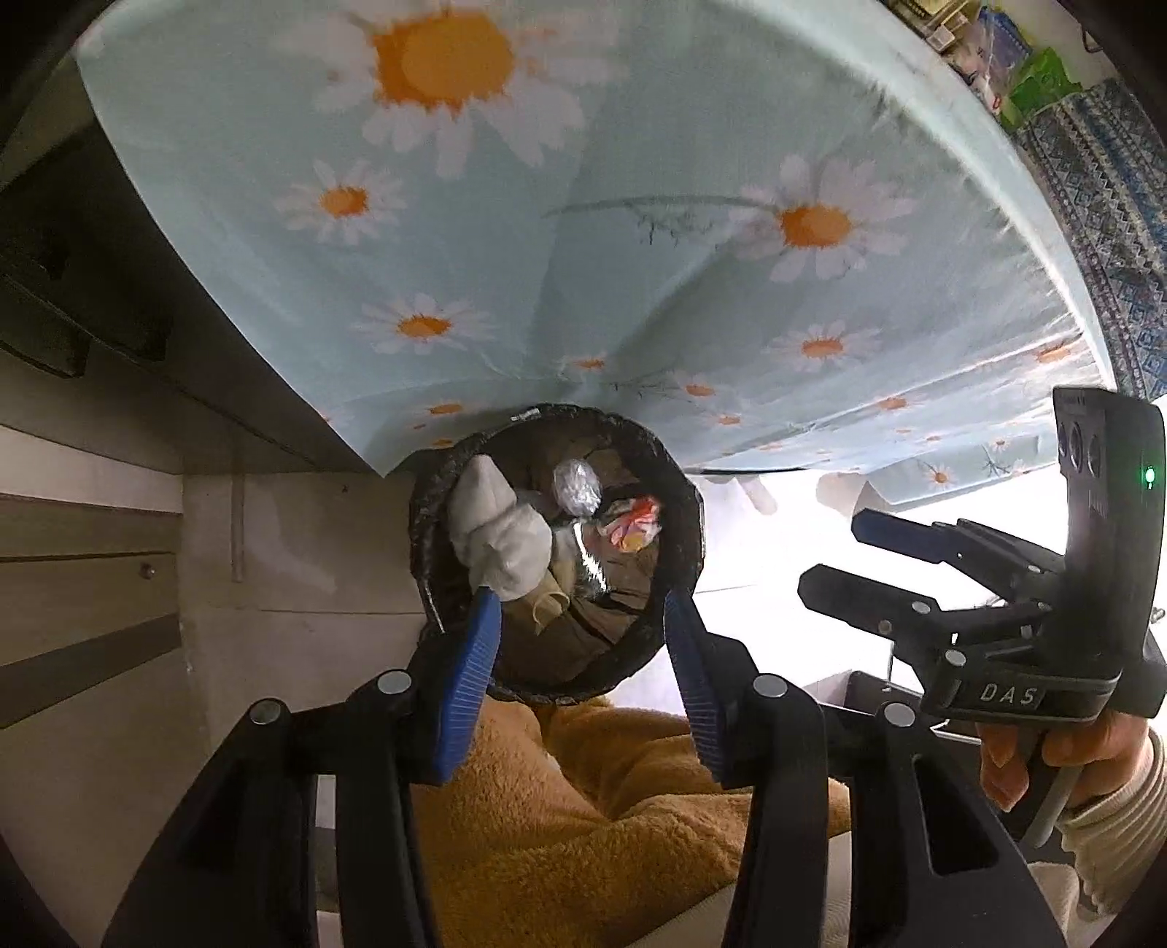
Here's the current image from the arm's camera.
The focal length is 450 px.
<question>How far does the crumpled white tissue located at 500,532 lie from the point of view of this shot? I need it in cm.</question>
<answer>37.0 centimeters</answer>
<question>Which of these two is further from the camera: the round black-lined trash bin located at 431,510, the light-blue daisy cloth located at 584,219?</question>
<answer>the round black-lined trash bin</answer>
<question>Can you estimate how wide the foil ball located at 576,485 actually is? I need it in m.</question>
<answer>0.049 meters</answer>
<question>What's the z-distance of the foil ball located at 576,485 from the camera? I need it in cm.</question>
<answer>43.0 centimeters</answer>
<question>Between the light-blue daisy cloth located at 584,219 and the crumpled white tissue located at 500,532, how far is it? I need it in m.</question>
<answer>0.292 meters</answer>
